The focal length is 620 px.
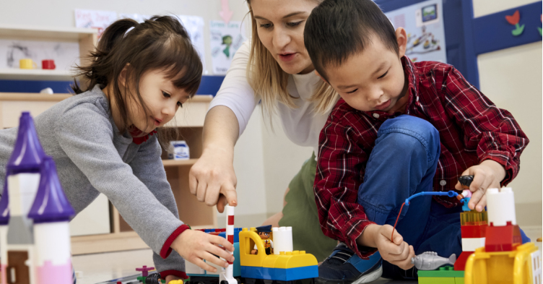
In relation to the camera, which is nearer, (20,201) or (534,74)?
(20,201)

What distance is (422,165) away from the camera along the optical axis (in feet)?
3.41

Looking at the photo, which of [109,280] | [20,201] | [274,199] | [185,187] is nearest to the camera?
[20,201]

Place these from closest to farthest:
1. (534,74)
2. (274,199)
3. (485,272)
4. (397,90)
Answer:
1. (485,272)
2. (397,90)
3. (534,74)
4. (274,199)

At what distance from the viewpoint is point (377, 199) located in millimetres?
1034

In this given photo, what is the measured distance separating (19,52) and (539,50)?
212cm

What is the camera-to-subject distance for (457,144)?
112 cm

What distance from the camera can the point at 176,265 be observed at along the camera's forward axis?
3.76 feet

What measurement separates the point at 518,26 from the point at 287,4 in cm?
131

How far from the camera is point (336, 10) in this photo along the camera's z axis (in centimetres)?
102

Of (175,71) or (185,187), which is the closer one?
(175,71)

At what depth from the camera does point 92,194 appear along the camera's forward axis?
1.22 meters

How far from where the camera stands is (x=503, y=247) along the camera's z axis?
2.11 ft

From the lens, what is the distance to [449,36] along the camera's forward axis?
253cm

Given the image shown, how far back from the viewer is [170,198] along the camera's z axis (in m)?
1.32

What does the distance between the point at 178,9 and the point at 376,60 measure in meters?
2.46

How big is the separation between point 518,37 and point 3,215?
2.06 metres

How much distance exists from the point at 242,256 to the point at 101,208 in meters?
1.51

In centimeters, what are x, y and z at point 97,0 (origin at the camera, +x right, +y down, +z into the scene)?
(-87, -70, 306)

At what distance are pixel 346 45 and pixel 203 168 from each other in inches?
12.4

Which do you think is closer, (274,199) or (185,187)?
(185,187)

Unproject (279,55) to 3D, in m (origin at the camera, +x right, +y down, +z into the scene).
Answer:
(0.02, -0.17, 1.24)

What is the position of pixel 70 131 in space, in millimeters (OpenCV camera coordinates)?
(-341, -17, 1041)
